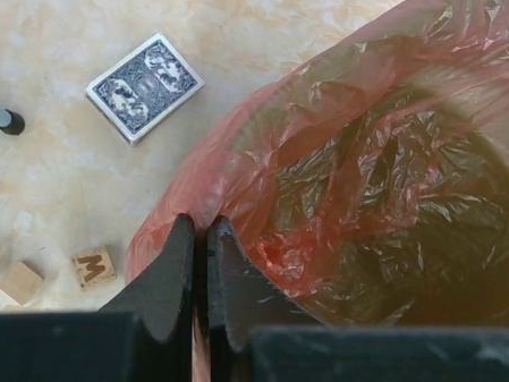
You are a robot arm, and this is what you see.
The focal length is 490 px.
The physical width of the playing card seen at (142, 90) comes out to 6.3 cm.
Depth-wise, of the playing card seen at (142, 90) and the bag seen at (439, 178), the nearer is the bag.
In real life, the playing card seen at (142, 90) is about 9.0 cm long.
